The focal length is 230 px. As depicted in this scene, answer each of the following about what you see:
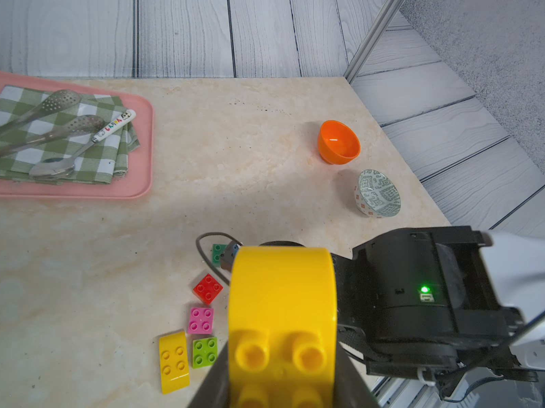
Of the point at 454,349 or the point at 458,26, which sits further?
the point at 458,26

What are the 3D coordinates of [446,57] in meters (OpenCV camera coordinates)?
(0.471, -0.371, 0.630)

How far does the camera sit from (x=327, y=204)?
0.509 m

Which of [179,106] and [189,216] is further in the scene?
[179,106]

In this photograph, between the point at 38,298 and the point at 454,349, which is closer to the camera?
the point at 454,349

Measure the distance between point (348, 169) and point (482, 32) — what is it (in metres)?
0.438

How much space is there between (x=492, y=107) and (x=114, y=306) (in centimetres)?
88.4

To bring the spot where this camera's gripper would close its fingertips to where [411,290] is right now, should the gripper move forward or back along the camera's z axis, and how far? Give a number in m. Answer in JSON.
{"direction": "forward", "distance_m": 0.036}

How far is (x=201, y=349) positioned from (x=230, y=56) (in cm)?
57.0

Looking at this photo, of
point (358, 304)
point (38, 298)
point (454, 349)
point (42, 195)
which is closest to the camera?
point (454, 349)

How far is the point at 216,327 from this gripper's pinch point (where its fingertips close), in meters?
0.273

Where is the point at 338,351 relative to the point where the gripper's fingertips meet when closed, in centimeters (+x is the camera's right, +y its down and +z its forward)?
(2.2, -0.6, -1.4)

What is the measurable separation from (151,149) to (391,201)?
51.2cm

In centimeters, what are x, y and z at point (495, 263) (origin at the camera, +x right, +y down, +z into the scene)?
(12.8, 3.2, 12.7)

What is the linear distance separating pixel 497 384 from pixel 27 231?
852 millimetres

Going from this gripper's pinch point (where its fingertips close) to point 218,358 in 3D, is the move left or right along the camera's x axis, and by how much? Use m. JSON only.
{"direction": "left", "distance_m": 0.020}

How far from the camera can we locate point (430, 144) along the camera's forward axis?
0.678 m

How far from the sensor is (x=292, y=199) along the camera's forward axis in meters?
0.481

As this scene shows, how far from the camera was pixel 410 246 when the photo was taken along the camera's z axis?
0.140 meters

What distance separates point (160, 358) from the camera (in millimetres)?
277

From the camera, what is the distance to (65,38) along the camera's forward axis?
39.4 cm

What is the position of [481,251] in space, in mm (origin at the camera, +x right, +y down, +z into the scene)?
(124, 26, 132)

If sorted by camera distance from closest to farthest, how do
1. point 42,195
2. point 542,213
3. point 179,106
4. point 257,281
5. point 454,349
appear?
1. point 257,281
2. point 454,349
3. point 42,195
4. point 179,106
5. point 542,213

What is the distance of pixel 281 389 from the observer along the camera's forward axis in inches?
2.49

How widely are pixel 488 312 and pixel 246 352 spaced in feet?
0.438

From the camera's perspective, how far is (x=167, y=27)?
451mm

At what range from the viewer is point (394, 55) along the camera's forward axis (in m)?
0.703
